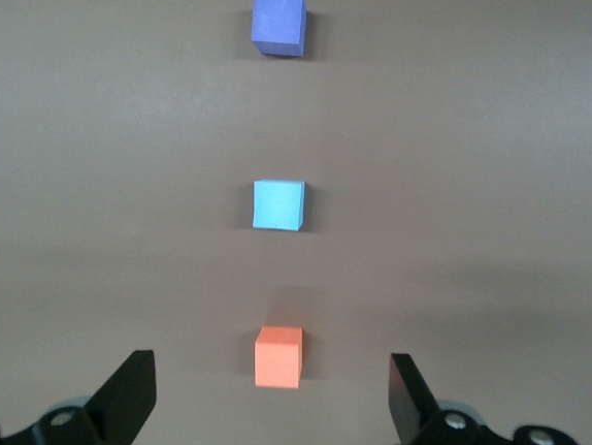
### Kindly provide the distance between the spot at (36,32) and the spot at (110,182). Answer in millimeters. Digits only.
236

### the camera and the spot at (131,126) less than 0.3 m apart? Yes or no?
No

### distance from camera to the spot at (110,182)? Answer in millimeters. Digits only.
595

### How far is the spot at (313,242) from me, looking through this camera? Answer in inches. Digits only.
22.8

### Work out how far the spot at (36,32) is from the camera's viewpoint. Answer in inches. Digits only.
22.5

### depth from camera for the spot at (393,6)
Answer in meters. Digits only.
0.521

